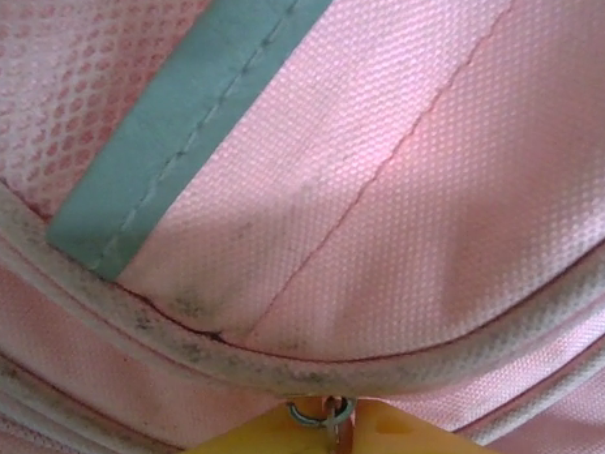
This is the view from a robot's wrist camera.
[request] What is the depth value of pixel column 230, row 436?
[reply] 7.6 centimeters
[request] How far does the camera sit from pixel column 204, row 210?
[reply] 8.4 centimeters
[request] Distance from camera to pixel column 343, row 266 minus distance to pixel column 402, row 450: what is it?
[reply] 2.1 centimeters
[request] Estimate depth: pixel column 99, row 302.
[reply] 8.6 centimeters
[request] How far does the camera sit from pixel column 510, row 162?
[reply] 8.9 centimeters
[request] Tell me the distance from the viewpoint to pixel column 142, row 253.
[reply] 8.5 centimeters
[request] what is distance between pixel column 230, row 436 and pixel column 142, row 253
[reply] 3.2 centimeters
